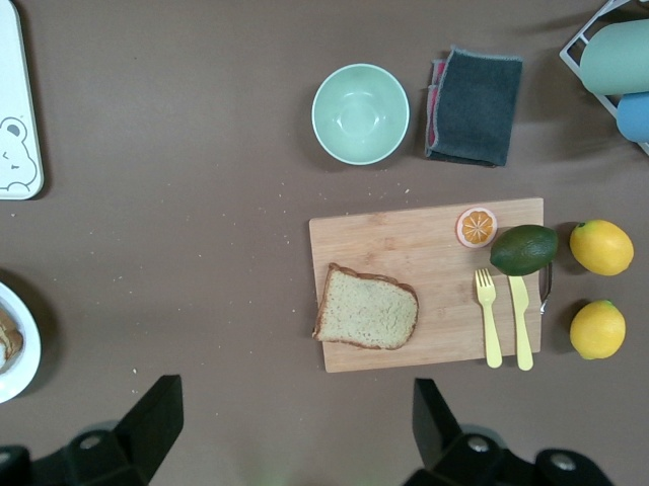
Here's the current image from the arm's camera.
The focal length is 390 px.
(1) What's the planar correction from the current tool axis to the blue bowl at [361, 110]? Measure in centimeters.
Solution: The gripper should go 6.0 centimeters to the right and 19.5 centimeters up.
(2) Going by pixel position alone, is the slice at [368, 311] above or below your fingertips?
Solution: In the picture, the slice at [368, 311] is above the fingertips.
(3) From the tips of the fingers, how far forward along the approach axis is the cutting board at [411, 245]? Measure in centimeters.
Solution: 40.0 centimeters or so.
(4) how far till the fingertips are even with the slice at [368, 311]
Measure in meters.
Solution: Something like 0.390 meters.
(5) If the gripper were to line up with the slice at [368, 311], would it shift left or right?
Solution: Right, I think.
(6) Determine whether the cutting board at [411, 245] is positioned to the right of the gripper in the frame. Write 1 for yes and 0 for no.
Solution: 1
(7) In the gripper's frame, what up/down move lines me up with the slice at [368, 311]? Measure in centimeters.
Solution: In the gripper's frame, the vertical correction needed to align with the slice at [368, 311] is 8.1 centimeters down.
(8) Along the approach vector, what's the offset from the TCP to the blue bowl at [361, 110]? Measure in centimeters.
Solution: About 38.0 centimeters.
